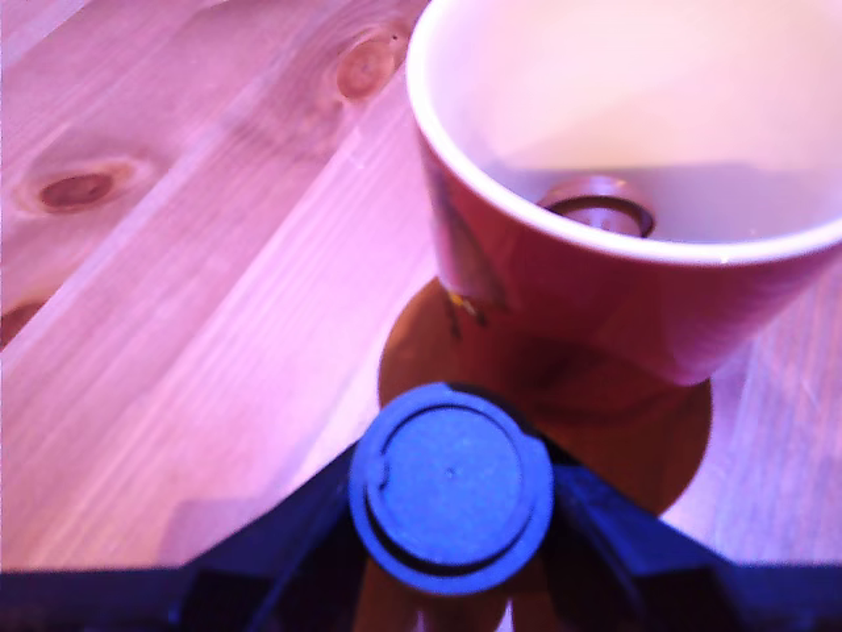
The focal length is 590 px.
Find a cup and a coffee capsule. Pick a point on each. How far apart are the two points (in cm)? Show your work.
Cup: at (619, 283), depth ~ 8.4 cm
Coffee capsule: at (449, 485), depth ~ 9.4 cm
Gap across the image ~ 3.9 cm
Depth gap = 9.4 - 8.4 = 1.0 cm
Straight-line distance = sqrt(gap across the image**2 + depth gap**2) = sqrt(3.9**2 + 1.0**2) = 4.0 cm
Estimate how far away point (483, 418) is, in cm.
9.8
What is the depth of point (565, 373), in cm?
12.0
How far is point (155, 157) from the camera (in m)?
0.200
